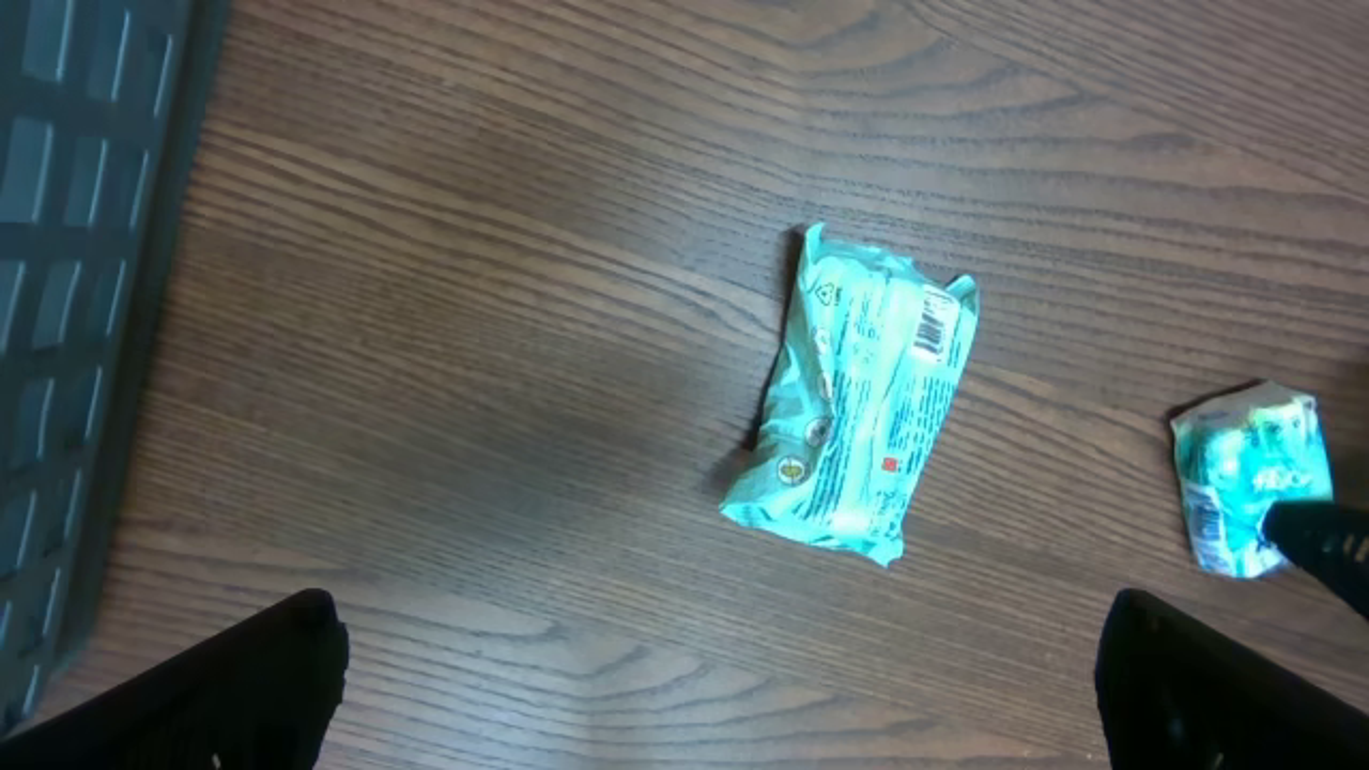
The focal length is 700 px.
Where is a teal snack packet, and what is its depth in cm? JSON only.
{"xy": [1252, 463], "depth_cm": 29.1}
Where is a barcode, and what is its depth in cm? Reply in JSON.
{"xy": [937, 306], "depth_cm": 27.4}
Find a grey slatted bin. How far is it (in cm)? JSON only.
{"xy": [101, 78], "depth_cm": 18.9}
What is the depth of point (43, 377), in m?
0.203
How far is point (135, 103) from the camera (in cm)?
20.6
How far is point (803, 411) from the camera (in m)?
0.273
